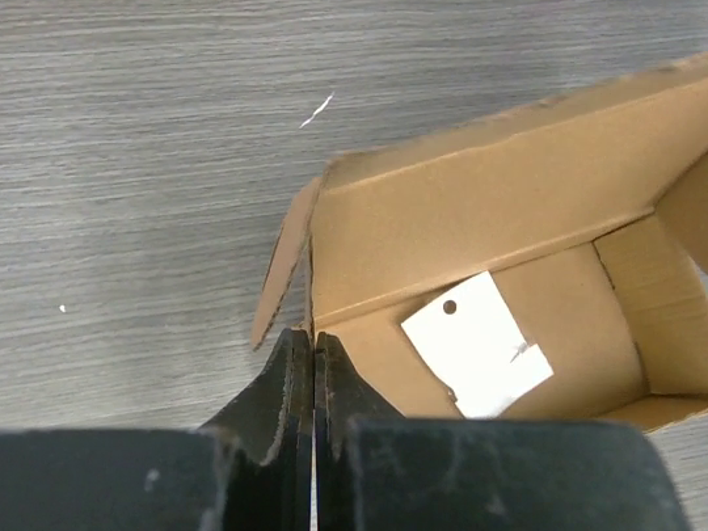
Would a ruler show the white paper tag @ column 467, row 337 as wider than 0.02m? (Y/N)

Y

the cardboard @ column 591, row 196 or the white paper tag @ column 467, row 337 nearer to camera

the cardboard

